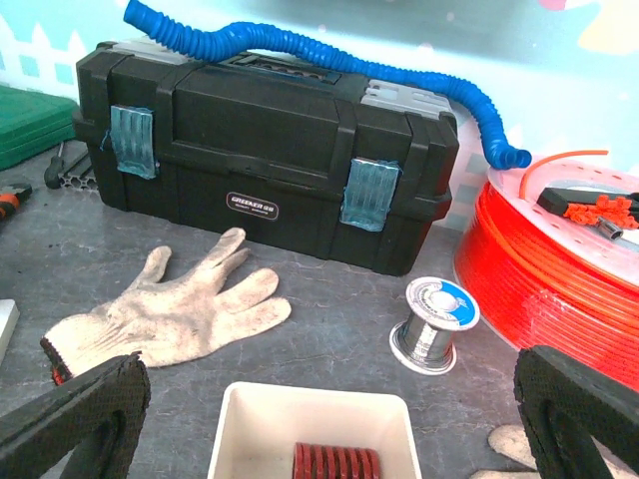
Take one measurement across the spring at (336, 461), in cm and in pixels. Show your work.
True size ~ 5.3 cm
Endpoints: (294, 461), (378, 461)
Size in pixels = 378 - 294 = 84 px
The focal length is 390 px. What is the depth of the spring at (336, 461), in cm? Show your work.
Distance from the camera = focal length * true size / size in pixels = 390 * 5.3 / 84 = 24.6 cm
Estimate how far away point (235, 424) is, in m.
0.23
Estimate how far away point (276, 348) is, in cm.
33.8
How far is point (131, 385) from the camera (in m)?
0.09
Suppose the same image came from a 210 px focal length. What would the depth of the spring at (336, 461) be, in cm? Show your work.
Distance from the camera = focal length * true size / size in pixels = 210 * 5.3 / 84 = 13.2 cm
